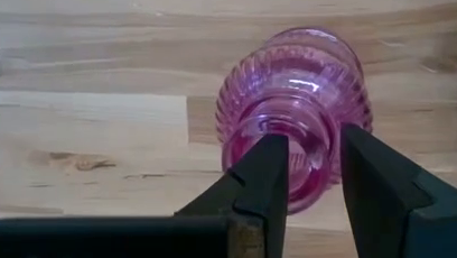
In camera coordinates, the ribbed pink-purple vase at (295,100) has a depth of 4 in.
